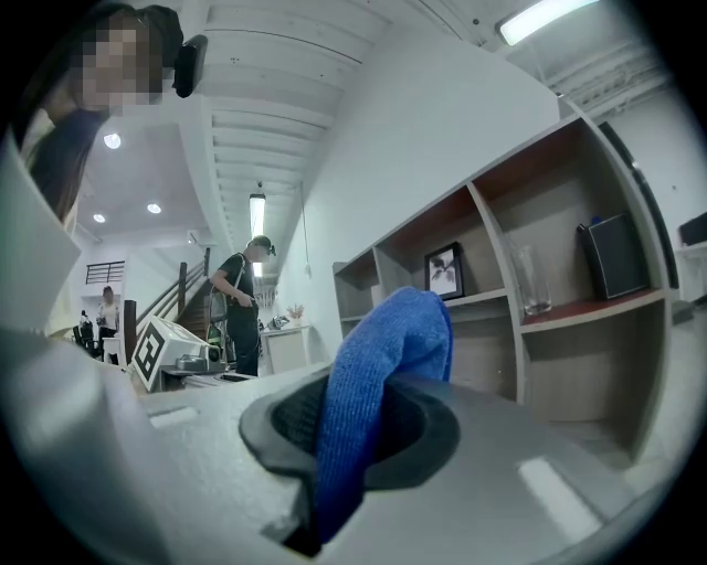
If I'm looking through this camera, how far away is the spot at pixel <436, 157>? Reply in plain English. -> That's 0.458 m.
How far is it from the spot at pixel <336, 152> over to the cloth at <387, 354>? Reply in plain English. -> Just about 1.491 m.
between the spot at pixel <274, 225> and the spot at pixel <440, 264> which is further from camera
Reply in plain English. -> It would be the spot at pixel <274, 225>.
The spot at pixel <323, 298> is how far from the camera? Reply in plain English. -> About 1.413 m.
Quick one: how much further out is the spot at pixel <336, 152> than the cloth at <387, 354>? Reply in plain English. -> Something like 1.044 m.
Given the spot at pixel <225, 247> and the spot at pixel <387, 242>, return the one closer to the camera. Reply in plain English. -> It's the spot at pixel <387, 242>.
